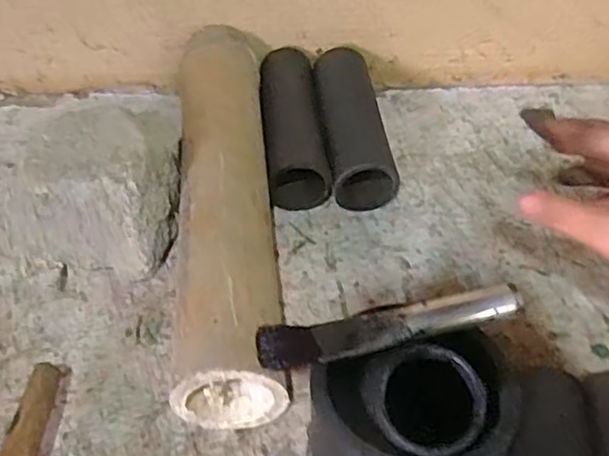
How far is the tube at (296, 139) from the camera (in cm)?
59.8
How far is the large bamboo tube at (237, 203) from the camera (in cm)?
51.6
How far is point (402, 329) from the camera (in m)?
0.330
